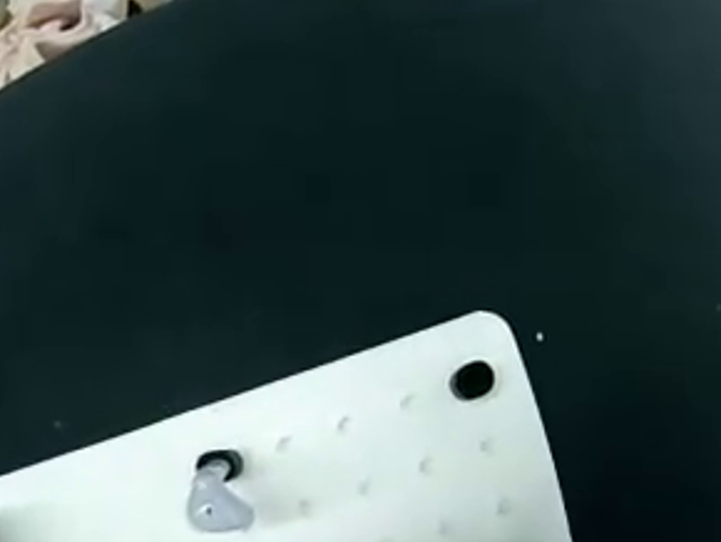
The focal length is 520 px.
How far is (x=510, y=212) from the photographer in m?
0.184

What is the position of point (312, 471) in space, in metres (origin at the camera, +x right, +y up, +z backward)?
(-0.013, -0.060, -0.149)

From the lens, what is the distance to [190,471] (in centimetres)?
14.9

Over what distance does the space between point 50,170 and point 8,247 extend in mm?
38

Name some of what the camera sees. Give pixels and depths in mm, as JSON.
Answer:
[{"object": "tiny lavender earbud", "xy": [217, 500], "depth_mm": 116}]

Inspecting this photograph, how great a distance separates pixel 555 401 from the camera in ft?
0.539

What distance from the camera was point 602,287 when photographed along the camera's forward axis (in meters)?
0.177

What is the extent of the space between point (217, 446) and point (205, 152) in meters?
0.110

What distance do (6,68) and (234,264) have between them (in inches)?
17.58

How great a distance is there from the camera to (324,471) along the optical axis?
0.490 ft

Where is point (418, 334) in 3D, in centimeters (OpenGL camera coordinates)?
(1.8, -1.9, -16.2)

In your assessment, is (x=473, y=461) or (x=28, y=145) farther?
(x=28, y=145)

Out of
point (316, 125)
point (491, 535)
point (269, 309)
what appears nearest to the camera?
point (491, 535)

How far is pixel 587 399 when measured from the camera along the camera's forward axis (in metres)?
0.165

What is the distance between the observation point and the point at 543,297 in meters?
0.175

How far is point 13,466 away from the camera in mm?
155

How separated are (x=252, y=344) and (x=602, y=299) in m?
0.125

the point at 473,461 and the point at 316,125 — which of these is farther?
the point at 316,125
